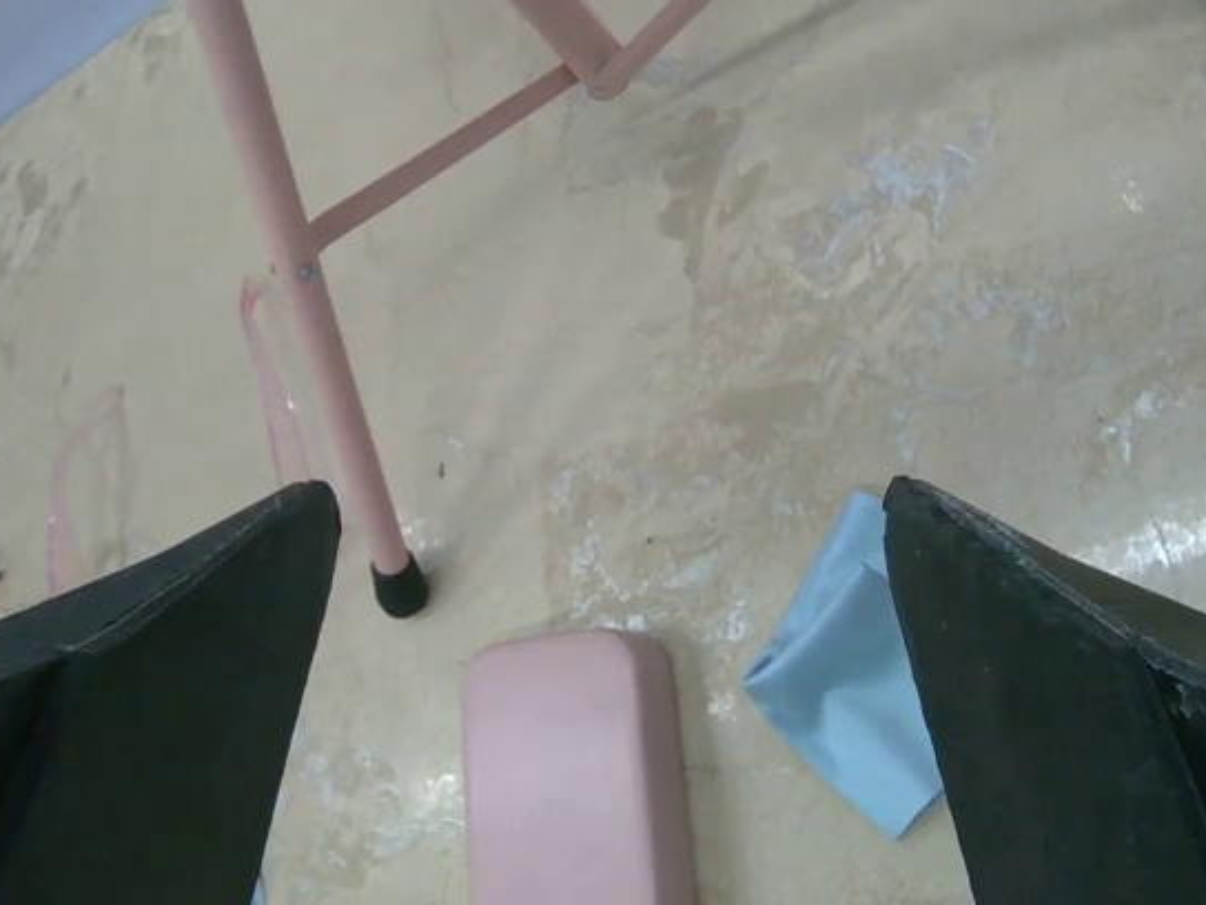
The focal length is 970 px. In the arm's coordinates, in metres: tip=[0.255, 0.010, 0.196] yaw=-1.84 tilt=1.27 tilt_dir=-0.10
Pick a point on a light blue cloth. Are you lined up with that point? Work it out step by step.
Light blue cloth: pixel (832, 677)
Going straight down, the gripper lands at: (882, 678)
Error right in the picture ≈ -0.014 m
Error up in the picture ≈ 0.000 m
Picture right, in the arm's axes = (cos(yaw), sin(yaw)) = (cos(-1.84), sin(-1.84)) = (-0.266, -0.964)
Picture up, in the arm's axes = (-sin(yaw), cos(yaw)) = (0.964, -0.266)
Move = error right * picture right + error up * picture up = -0.014 * (-0.266, -0.964) + 0.000 * (0.964, -0.266) = (0.004, 0.013) m
New position = tip + move = (0.255, 0.010) + (0.004, 0.013) = (0.259, 0.023) m
Length of the move = sqrt(0.004^2 + 0.013^2) = 0.014 m
Lined up (within 0.02 m)? 0.014 < 0.02, so yes
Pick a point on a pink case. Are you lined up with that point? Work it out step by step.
Pink case: pixel (577, 832)
Going straight down, the gripper lands at: (882, 678)
Error right in the picture ≈ -0.095 m
Error up in the picture ≈ -0.043 m
Picture right, in the arm's axes = (cos(yaw), sin(yaw)) = (cos(-1.84), sin(-1.84)) = (-0.266, -0.964)
Picture up, in the arm's axes = (-sin(yaw), cos(yaw)) = (0.964, -0.266)
Move = error right * picture right + error up * picture up = -0.095 * (-0.266, -0.964) + (-0.043) * (0.964, -0.266) = (-0.016, 0.103) m
New position = tip + move = (0.255, 0.010) + (-0.016, 0.103) = (0.239, 0.113) m
Length of the move = sqrt((-0.016)^2 + 0.103^2) = 0.104 m
Lined up (within 0.02 m)? 0.104 >= 0.02, so no
